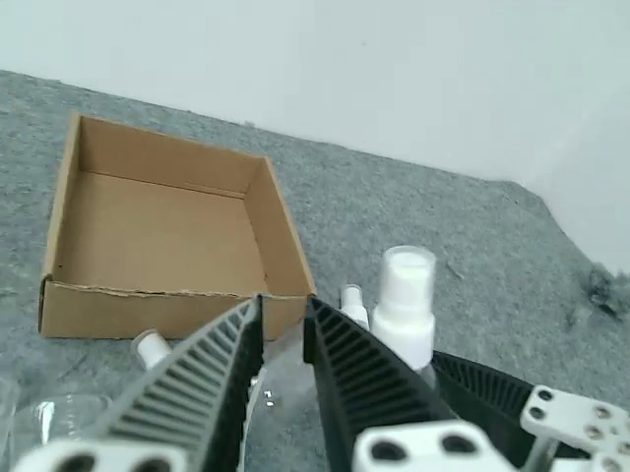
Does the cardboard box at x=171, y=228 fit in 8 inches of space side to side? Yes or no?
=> yes
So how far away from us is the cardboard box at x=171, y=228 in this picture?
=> 13.9 inches
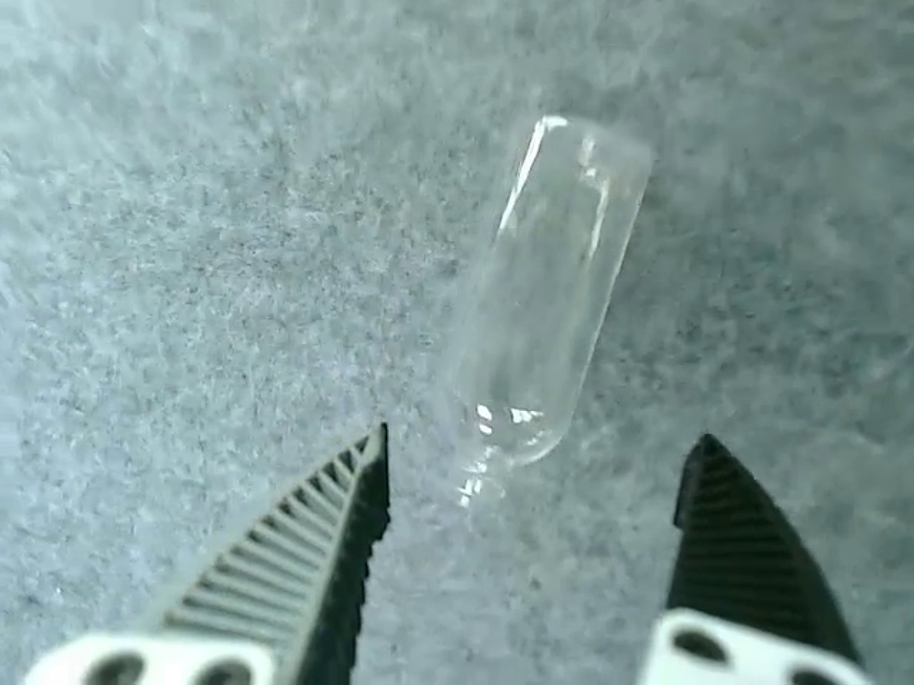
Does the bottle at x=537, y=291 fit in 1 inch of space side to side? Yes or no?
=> no
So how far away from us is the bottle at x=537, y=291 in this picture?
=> 8.7 inches
